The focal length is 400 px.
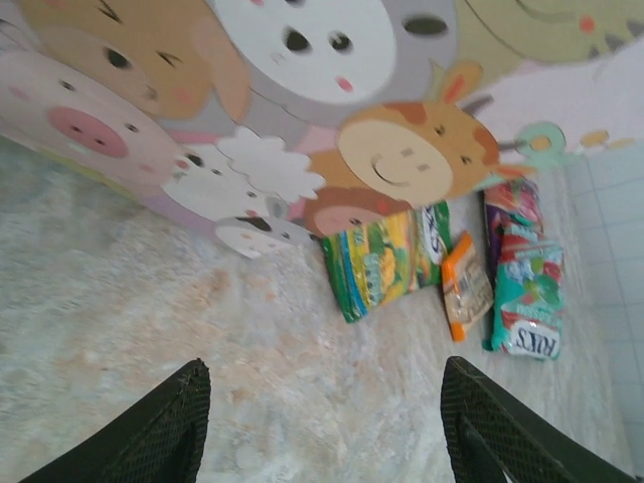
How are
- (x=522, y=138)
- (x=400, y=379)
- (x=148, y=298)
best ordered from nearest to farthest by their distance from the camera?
(x=522, y=138), (x=148, y=298), (x=400, y=379)

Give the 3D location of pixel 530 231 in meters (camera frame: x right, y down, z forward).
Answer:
(0.229, -0.012, 0.427)

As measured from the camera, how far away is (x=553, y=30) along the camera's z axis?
0.081 metres

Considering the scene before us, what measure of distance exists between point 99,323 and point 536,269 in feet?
1.341

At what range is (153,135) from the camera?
14.2 centimetres

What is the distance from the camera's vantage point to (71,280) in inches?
6.91

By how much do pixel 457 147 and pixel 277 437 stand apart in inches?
7.38

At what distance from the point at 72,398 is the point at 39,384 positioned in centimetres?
1.4

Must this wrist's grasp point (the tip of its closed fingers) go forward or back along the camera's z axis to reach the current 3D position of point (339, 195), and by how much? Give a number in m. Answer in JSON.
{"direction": "forward", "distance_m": 0.059}

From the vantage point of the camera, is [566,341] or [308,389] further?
[566,341]

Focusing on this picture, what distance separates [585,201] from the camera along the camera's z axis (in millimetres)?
760

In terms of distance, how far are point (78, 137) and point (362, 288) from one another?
7.15 inches

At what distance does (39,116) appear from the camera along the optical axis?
14.5 centimetres

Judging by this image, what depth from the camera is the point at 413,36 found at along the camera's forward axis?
0.088 m

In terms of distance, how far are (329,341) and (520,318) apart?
0.240 meters

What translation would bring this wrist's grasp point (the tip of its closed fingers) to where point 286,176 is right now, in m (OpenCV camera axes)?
(-0.014, -0.058, 0.054)

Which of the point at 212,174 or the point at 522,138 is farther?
the point at 212,174

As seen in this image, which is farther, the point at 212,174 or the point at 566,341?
the point at 566,341

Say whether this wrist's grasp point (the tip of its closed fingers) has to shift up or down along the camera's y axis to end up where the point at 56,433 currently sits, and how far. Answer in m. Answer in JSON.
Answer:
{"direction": "down", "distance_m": 0.045}

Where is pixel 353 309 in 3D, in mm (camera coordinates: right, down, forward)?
(22, 44, 266)

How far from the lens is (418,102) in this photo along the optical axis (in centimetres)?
10.5

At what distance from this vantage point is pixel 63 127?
0.149 metres

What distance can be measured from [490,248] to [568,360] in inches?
9.35

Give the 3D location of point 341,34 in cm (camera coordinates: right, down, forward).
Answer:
(0.5, -4.8, 9.1)

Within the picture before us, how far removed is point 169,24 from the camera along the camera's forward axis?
0.323 ft

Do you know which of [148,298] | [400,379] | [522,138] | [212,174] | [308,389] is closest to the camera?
[522,138]

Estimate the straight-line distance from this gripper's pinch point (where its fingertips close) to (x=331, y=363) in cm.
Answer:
17.3
